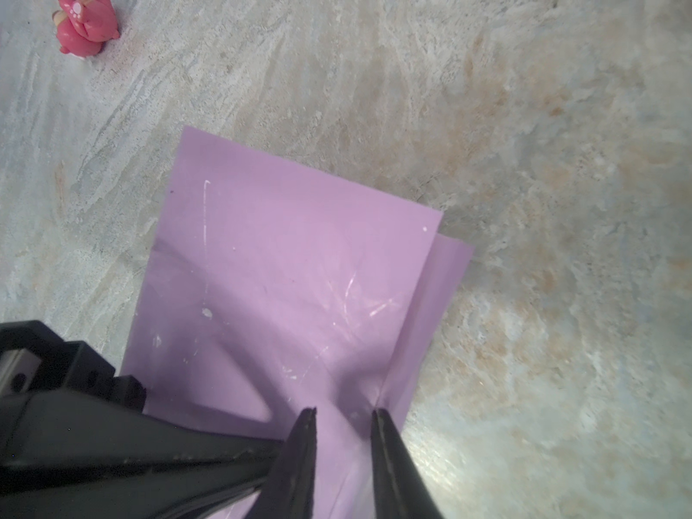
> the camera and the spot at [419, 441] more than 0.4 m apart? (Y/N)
N
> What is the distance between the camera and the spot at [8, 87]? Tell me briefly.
Around 0.364 m.
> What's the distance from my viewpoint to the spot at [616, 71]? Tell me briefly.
About 0.137 m from the camera.
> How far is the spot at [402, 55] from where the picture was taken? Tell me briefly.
Maybe 0.176 m.
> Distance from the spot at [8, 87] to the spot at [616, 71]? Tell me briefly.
Approximately 0.609 m.
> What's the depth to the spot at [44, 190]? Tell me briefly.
Looks like 0.329 m.
